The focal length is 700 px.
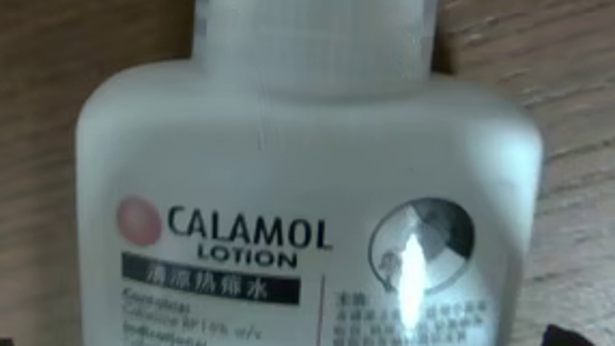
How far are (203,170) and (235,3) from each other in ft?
0.067

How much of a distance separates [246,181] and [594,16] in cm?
6.3

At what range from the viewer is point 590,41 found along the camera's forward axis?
0.111 metres

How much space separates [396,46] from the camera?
0.084m

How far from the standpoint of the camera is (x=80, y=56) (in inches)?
4.26

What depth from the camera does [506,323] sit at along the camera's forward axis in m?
0.097

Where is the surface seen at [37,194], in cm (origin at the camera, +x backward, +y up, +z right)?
(-11.6, -0.4, -4.6)

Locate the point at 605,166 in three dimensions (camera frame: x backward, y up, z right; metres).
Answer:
(-0.118, 0.001, 0.048)

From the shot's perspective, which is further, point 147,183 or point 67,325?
point 67,325

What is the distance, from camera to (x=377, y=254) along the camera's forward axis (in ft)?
0.280

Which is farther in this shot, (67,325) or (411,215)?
(67,325)

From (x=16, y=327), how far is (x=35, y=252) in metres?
0.016

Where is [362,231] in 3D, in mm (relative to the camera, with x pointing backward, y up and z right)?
(-84, -7, 6)

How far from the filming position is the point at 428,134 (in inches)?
3.28

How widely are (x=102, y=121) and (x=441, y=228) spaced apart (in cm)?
4.3

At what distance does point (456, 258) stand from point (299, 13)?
3.5cm

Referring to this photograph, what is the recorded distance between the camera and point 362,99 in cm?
8.3

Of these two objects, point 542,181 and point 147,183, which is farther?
point 542,181

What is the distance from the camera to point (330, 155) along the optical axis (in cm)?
8.2

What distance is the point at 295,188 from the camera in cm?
8.2
